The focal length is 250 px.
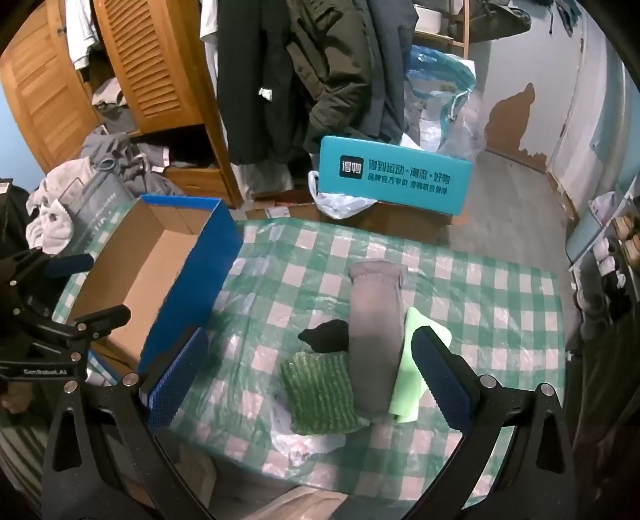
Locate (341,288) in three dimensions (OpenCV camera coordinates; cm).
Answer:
(5.0, 4.7, 38.1)

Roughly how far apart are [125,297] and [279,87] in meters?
0.584

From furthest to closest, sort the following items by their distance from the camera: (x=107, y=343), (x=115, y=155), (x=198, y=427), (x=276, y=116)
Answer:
(x=115, y=155)
(x=276, y=116)
(x=107, y=343)
(x=198, y=427)

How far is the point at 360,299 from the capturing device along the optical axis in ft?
1.000

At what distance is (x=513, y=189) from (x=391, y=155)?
1109 mm

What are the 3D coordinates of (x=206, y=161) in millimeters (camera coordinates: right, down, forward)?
(-458, -433, 968)

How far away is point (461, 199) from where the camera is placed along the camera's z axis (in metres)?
0.479

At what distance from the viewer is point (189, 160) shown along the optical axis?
1.002 metres

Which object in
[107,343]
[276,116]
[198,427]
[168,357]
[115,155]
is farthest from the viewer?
[115,155]

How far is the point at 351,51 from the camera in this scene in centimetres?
34.8

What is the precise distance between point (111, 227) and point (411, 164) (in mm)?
796

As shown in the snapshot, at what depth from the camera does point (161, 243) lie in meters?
0.475

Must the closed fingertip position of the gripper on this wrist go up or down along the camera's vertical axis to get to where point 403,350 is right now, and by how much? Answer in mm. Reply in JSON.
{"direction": "down", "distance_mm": 80}

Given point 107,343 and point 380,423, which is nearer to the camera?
point 380,423

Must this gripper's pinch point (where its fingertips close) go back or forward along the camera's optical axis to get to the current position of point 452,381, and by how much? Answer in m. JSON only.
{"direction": "back", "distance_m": 0.062}

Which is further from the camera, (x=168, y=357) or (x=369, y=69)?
(x=369, y=69)

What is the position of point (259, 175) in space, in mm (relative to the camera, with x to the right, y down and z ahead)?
(-181, -298, 833)

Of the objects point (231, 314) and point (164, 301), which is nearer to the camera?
point (164, 301)

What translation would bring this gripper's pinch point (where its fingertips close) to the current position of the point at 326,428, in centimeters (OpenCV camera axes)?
(1.6, 13.4, 7.6)

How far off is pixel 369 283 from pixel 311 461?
246 mm

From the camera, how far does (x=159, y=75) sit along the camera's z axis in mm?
529

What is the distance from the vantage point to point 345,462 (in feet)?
0.739

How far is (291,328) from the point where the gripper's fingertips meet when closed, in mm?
230

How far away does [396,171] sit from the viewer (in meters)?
0.488

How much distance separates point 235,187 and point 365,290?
0.805 meters

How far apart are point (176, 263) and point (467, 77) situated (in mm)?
682

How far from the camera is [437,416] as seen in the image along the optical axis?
25.5 cm
